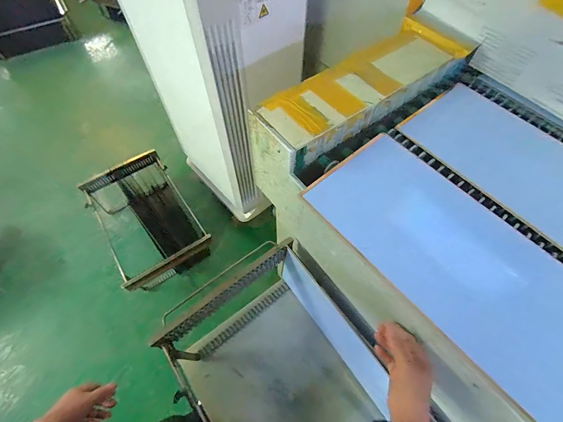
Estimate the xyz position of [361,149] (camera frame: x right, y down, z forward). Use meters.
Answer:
(0.170, -0.132, 0.609)

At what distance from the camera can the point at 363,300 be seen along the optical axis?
2.154 ft

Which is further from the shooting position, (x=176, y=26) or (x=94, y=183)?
(x=94, y=183)

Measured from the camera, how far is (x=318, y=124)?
55.5cm

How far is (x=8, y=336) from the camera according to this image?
4.582 ft

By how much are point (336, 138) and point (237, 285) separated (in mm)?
432

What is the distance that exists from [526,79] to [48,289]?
83.27 inches

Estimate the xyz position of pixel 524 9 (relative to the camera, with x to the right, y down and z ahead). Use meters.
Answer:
(0.545, -0.452, 0.638)

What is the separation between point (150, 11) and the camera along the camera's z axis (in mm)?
1221

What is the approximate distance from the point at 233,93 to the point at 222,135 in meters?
0.182

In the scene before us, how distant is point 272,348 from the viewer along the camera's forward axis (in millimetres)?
866

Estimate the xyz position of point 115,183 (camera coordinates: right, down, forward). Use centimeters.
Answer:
(-95.2, -15.7, 163.8)

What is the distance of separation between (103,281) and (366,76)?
5.098ft

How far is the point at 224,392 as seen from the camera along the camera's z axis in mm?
817

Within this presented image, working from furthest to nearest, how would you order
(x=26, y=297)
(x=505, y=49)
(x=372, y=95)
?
(x=26, y=297) → (x=505, y=49) → (x=372, y=95)

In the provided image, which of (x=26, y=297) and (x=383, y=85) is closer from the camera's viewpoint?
(x=383, y=85)

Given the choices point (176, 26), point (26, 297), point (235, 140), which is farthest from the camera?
point (26, 297)

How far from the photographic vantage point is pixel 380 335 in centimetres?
51.9

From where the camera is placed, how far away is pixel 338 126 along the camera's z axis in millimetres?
571

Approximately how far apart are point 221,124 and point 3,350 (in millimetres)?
1521

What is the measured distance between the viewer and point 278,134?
1.797 feet

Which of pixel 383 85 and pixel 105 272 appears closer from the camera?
pixel 383 85

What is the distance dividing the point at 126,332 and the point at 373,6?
167.1 centimetres
